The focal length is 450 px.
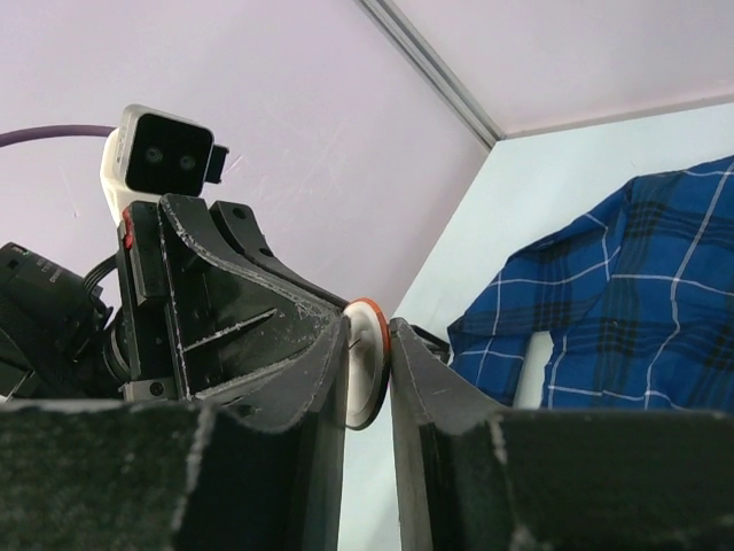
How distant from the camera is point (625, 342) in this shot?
0.39 metres

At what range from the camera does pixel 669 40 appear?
0.48m

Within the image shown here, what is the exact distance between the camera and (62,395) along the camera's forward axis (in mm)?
235

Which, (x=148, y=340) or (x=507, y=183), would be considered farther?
(x=507, y=183)

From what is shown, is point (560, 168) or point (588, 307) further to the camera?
point (560, 168)

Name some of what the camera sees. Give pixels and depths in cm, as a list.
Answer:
- disc (367, 362): 14.1 cm

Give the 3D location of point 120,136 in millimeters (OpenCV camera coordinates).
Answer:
(-127, -70, 221)

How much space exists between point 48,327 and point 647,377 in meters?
0.41

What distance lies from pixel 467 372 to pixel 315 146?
377mm

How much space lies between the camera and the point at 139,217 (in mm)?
202

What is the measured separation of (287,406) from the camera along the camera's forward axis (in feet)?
0.26

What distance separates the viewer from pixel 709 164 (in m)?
0.41

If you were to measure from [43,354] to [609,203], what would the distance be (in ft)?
1.60

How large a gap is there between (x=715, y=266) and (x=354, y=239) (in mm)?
457

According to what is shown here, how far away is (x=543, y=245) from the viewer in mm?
518

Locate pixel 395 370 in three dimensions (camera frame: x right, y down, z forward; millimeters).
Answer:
(6, 25, 121)

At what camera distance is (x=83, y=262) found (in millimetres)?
525

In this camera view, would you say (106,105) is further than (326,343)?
Yes
